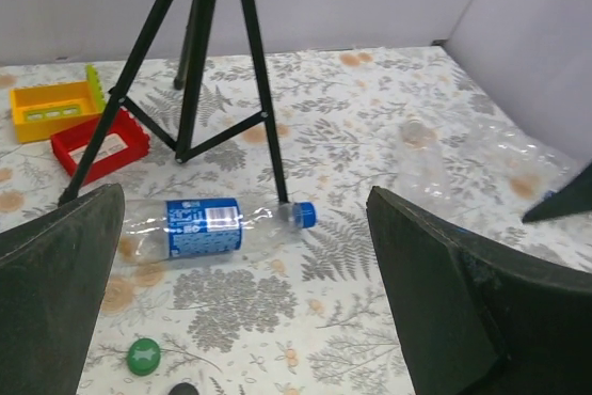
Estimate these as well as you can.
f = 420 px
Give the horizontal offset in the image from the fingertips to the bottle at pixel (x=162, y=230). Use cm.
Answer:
left by 8.7
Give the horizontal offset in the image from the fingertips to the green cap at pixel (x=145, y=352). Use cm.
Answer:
left by 9.3
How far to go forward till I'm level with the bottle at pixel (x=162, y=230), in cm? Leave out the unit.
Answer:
12.1
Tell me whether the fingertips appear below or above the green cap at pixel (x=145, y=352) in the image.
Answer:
above
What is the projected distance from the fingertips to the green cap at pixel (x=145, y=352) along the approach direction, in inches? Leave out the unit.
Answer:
0.6
